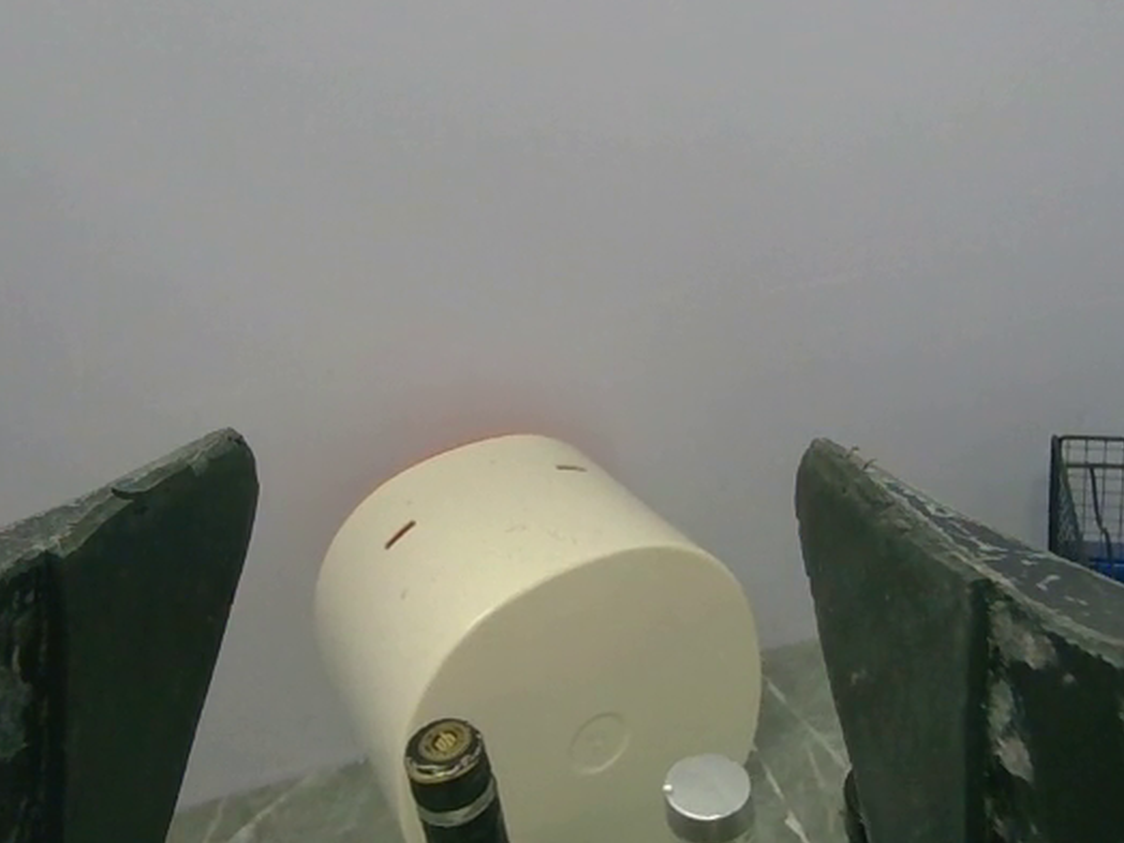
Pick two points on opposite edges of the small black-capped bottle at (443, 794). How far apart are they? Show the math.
Real span ≈ 2.8 cm
Endpoints: (415, 801), (494, 782)
Span in the image = sqrt((494 - 415)^2 + (801 - 782)^2) = 81 px
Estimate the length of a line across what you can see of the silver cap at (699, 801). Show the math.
Real span ≈ 3.2 cm
Endpoints: (665, 806), (750, 795)
Span in the image = sqrt((750 - 665)^2 + (806 - 795)^2) = 86 px
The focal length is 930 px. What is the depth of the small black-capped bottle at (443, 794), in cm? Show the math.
Distance = focal length * real span / span in the image = 930 * 2.8 / 81 = 32.1 cm
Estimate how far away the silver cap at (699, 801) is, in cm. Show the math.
Distance = focal length * real span / span in the image = 930 * 3.2 / 86 = 34.6 cm
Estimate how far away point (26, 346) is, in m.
0.585
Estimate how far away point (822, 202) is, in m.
0.657
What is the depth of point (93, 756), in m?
0.098
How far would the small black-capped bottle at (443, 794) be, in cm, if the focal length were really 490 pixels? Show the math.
Distance = focal length * real span / span in the image = 490 * 2.8 / 81 = 16.9 cm
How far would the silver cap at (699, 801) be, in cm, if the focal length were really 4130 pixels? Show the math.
Distance = focal length * real span / span in the image = 4130 * 3.2 / 86 = 153.7 cm
